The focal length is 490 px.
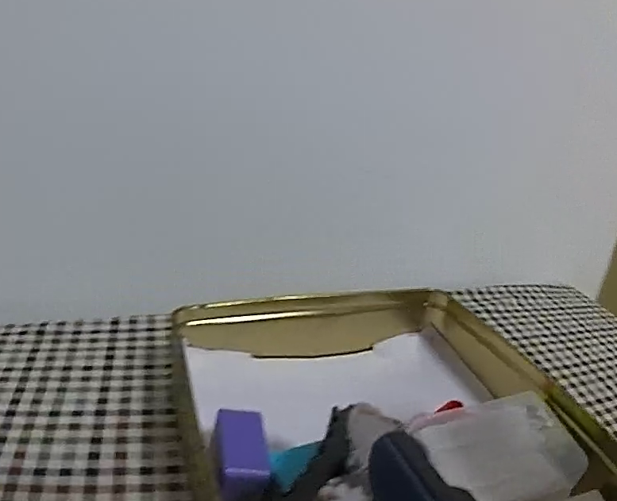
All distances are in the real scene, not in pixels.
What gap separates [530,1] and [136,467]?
1.571ft

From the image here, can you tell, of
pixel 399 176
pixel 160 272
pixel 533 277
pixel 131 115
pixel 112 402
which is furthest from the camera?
pixel 533 277

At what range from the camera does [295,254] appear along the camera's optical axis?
366 millimetres

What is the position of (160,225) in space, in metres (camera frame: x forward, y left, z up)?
(0.319, 0.099, 0.017)

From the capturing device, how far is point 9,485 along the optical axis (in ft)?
0.558

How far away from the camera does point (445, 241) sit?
1.382 ft

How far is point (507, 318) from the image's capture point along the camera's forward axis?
0.420 m

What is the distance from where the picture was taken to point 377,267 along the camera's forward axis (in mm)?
401

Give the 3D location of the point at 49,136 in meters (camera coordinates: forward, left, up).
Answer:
(0.269, 0.158, 0.076)

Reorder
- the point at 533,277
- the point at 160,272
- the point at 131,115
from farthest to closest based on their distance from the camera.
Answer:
the point at 533,277 → the point at 160,272 → the point at 131,115

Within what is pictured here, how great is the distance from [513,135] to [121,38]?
1.120ft

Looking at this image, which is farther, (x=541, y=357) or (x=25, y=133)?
(x=541, y=357)

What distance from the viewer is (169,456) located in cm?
21.2

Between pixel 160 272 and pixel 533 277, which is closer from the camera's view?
pixel 160 272

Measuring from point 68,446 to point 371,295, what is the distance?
0.201 meters

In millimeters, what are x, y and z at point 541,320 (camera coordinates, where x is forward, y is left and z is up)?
(424, -226, -59)

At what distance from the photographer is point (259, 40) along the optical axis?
30.1cm

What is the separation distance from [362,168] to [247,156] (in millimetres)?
90

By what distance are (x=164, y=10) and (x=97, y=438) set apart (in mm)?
254

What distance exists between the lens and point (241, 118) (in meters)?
0.315

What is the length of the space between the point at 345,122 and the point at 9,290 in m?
0.266

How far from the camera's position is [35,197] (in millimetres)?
278
